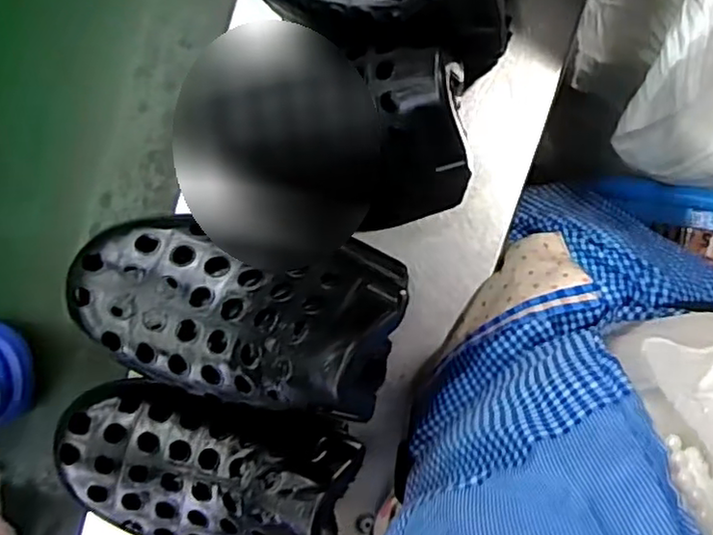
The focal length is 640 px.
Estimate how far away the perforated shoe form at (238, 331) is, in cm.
29.2
